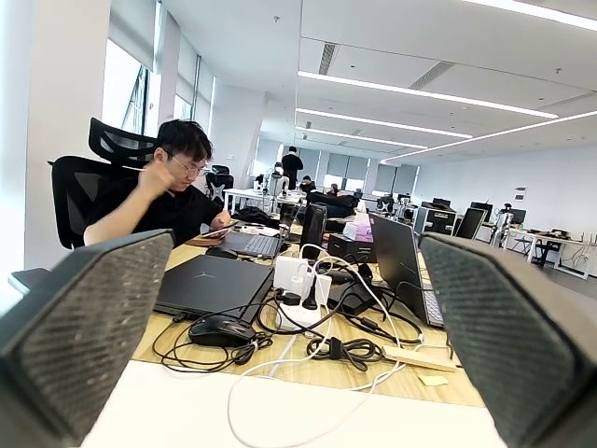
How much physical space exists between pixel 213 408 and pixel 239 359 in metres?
0.098

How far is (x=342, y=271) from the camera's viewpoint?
2.931ft

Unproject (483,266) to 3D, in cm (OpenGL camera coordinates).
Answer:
(4.2, -0.8, -6.4)

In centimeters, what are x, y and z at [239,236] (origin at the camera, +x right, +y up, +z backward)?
(-26.4, -2.6, -129.4)

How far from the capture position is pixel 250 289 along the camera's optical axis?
0.672 m

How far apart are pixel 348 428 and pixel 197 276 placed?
49.9cm

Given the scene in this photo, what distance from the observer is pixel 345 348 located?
490 mm

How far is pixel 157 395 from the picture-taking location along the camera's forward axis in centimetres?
35.0

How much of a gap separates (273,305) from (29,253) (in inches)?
48.31

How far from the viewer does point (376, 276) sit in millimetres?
1033

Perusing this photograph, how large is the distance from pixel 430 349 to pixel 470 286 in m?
0.596

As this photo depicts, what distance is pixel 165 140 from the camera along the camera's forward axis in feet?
3.337

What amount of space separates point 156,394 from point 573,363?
0.418 m

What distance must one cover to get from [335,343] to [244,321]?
0.170 meters

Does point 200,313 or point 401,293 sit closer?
point 200,313

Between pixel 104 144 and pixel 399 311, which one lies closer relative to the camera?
pixel 399 311

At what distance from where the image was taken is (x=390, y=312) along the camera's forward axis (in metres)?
0.715

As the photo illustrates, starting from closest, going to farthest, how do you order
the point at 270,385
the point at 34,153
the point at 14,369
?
the point at 14,369
the point at 270,385
the point at 34,153

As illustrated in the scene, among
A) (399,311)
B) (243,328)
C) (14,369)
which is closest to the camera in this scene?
(14,369)

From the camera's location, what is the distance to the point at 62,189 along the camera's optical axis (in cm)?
101.7

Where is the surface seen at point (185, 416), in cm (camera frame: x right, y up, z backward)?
(-12.8, -21.3, -32.5)

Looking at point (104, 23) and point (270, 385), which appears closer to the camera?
point (270, 385)

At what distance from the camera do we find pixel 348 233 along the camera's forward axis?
1253mm
